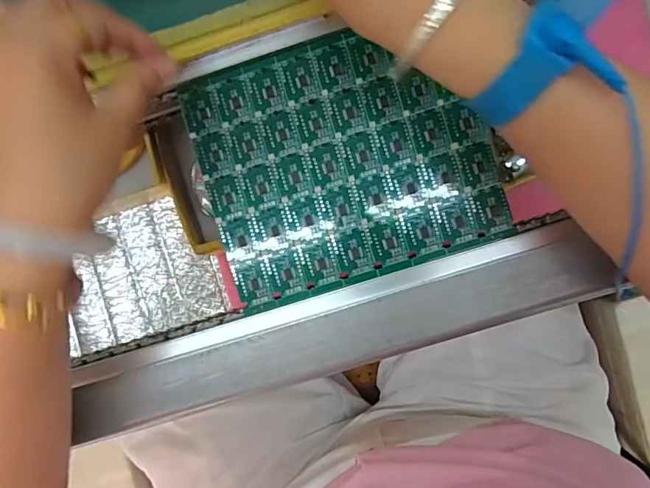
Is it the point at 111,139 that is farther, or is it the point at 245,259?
the point at 245,259

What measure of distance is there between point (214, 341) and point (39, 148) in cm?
14.6

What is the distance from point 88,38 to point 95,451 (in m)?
0.457

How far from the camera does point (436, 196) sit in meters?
0.281

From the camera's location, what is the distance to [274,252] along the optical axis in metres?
0.288

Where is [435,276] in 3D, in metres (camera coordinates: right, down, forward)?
(0.066, 0.020, 0.275)

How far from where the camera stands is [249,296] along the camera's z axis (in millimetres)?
288

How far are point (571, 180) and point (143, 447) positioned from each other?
0.448 m

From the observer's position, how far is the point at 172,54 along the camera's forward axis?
267mm

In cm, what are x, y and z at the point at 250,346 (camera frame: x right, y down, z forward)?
(-4.5, 6.2, 27.7)

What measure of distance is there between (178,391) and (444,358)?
258 mm

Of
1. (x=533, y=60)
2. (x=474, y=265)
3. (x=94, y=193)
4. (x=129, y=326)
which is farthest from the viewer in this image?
(x=129, y=326)

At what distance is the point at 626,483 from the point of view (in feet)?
1.228

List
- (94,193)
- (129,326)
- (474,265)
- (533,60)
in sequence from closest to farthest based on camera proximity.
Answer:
(533,60) < (94,193) < (474,265) < (129,326)

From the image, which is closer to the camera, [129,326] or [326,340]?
[326,340]

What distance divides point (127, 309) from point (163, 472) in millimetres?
177

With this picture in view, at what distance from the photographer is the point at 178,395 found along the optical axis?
283 mm

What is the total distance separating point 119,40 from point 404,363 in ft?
1.212

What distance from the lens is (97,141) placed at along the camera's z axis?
20.2cm

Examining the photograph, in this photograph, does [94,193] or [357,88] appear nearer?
[94,193]

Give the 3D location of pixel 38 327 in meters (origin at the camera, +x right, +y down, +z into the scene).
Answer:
(-0.128, 0.037, 0.204)

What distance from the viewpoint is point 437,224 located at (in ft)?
0.925

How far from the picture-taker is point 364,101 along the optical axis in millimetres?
283
